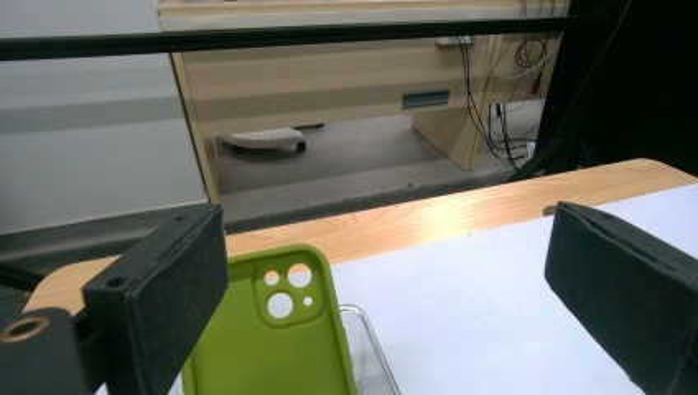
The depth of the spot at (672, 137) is 1.133 m.
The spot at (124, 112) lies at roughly 1.130 m from the camera.
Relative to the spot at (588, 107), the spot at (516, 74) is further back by 0.252 m.
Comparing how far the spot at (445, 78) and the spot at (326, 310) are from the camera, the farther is the spot at (445, 78).
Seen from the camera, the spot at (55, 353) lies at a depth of 0.049 m.
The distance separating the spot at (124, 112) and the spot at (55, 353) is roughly 1.306 m.
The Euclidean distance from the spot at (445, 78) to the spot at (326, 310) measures 1.425 m.
